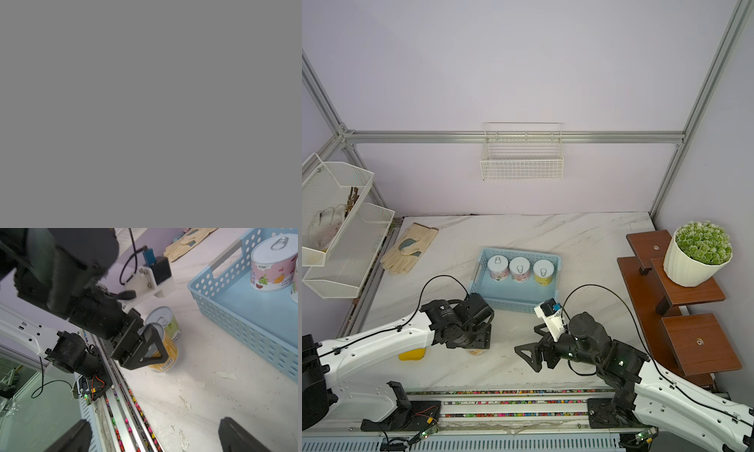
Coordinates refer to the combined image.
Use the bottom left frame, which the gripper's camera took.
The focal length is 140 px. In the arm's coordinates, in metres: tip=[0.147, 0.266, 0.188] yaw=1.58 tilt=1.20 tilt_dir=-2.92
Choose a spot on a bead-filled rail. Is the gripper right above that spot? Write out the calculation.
Bead-filled rail: at (129, 419)
Going straight down, the gripper lands at: (208, 449)
Gap right in the picture ~ -0.157 m
Gap up in the picture ~ 0.055 m
Picture right, in the arm's axes = (cos(yaw), sin(yaw)) = (cos(1.58), sin(1.58)) = (-0.009, 1.000)
Picture up, in the arm's axes = (-sin(yaw), cos(yaw)) = (-1.000, -0.009)
Move = gap right * picture right + gap up * picture up = -0.157 * (-0.009, 1.000) + 0.055 * (-1.000, -0.009) = (-0.054, -0.157) m
Target = tip + move = (0.147, 0.266) + (-0.054, -0.157) = (0.093, 0.109) m
Distance to move = sqrt((-0.054)**2 + (-0.157)**2) = 0.166 m
Lined up (within 0.02 m)? 0.166 >= 0.02, so no
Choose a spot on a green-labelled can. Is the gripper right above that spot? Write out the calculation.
Green-labelled can: at (163, 315)
Going straight down, the gripper lands at: (208, 449)
Gap right in the picture ~ -0.033 m
Gap up in the picture ~ 0.238 m
Picture right, in the arm's axes = (cos(yaw), sin(yaw)) = (cos(1.58), sin(1.58)) = (-0.009, 1.000)
Picture up, in the arm's axes = (-sin(yaw), cos(yaw)) = (-1.000, -0.009)
Move = gap right * picture right + gap up * picture up = -0.033 * (-0.009, 1.000) + 0.238 * (-1.000, -0.009) = (-0.238, -0.035) m
Target = tip + move = (0.147, 0.266) + (-0.238, -0.035) = (-0.091, 0.231) m
Distance to move = sqrt((-0.238)**2 + (-0.035)**2) = 0.241 m
Lined up (within 0.02 m)? 0.241 >= 0.02, so no
